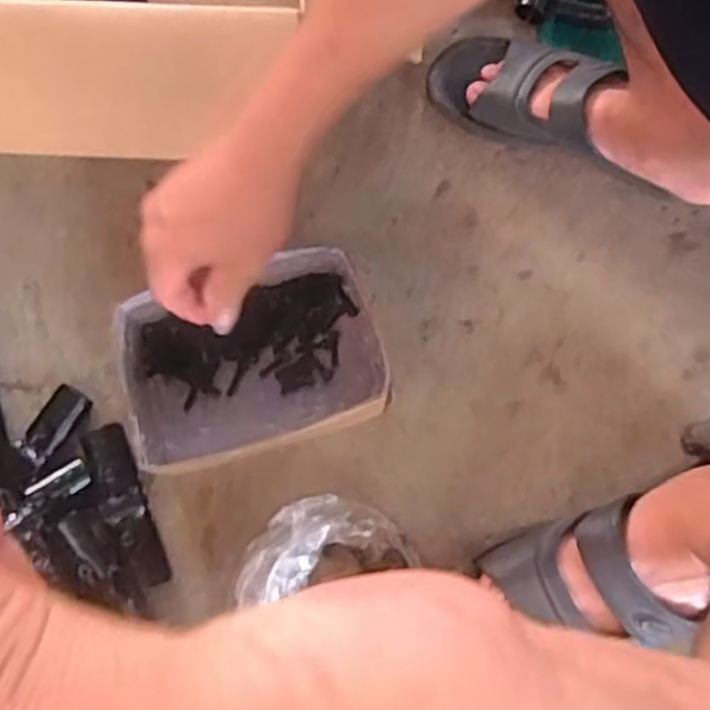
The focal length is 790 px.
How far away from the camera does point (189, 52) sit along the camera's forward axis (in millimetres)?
619

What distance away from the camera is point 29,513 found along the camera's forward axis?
67.0cm

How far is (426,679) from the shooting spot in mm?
130

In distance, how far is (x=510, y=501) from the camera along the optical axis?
2.326 feet

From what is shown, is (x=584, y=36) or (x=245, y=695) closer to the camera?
(x=245, y=695)

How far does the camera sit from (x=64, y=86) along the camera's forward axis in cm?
61.3

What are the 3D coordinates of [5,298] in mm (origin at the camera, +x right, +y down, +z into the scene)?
(-323, -59, 752)

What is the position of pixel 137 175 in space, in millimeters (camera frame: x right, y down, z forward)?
(-208, -175, 748)

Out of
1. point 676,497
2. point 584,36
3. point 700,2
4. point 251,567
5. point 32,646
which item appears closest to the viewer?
point 32,646

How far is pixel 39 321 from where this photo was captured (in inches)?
29.32

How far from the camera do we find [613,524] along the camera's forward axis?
0.632m

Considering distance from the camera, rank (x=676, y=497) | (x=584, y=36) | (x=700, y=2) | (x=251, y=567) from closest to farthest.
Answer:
(x=700, y=2) < (x=676, y=497) < (x=251, y=567) < (x=584, y=36)

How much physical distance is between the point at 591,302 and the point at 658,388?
0.303 ft

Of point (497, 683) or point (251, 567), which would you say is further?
point (251, 567)

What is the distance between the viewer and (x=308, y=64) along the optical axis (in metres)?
0.385

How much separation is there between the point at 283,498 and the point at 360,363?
12.8cm

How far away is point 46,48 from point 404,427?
1.437 feet

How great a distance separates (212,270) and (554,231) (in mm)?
391

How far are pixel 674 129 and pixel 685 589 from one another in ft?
1.134

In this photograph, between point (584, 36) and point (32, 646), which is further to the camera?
point (584, 36)

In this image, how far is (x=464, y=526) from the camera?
706 millimetres

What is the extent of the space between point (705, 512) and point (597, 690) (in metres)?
0.482

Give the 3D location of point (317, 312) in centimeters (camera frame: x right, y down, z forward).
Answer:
(-3.2, -4.3, 72.0)
